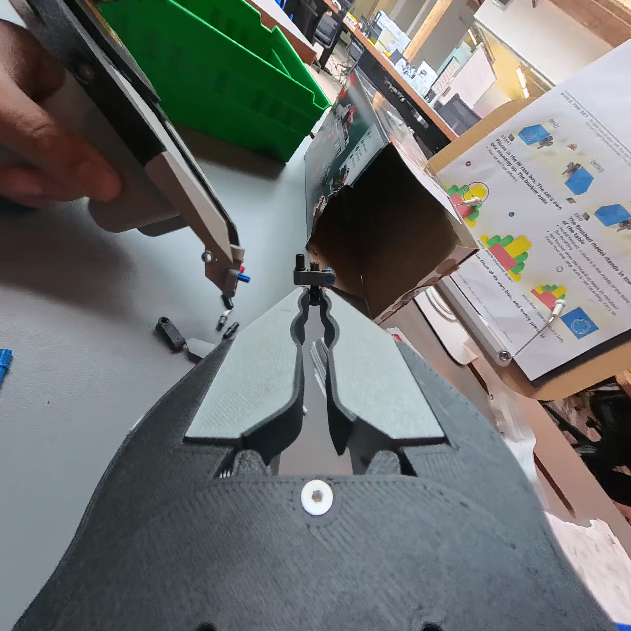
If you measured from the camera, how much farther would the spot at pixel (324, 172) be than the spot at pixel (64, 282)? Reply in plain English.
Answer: The camera's distance to the spot at pixel (324, 172) is greater than its distance to the spot at pixel (64, 282) by 19.3 cm.
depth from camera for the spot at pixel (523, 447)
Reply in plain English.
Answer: Seen from the camera, the spot at pixel (523, 447) lies at a depth of 32.5 cm.
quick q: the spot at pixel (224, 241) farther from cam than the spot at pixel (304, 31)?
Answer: Nope.
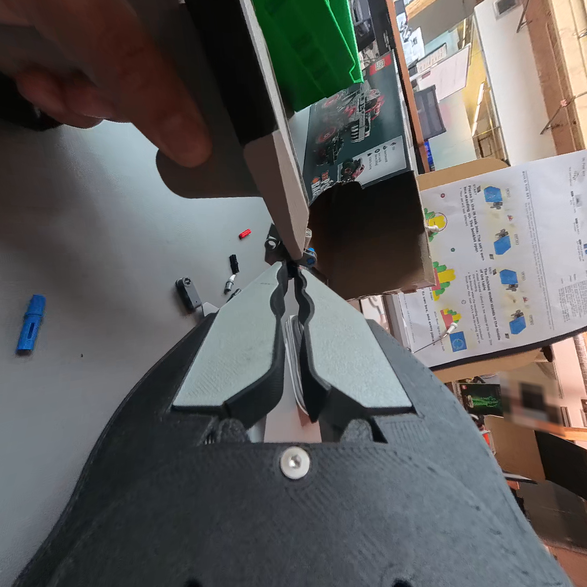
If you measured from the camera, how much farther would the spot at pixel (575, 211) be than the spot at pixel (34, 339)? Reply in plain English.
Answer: The camera's distance to the spot at pixel (575, 211) is greater than its distance to the spot at pixel (34, 339) by 29.4 cm.
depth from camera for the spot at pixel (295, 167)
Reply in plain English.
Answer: Seen from the camera, the spot at pixel (295, 167) lies at a depth of 10.6 cm.
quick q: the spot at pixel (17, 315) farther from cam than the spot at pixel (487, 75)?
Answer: Nope.
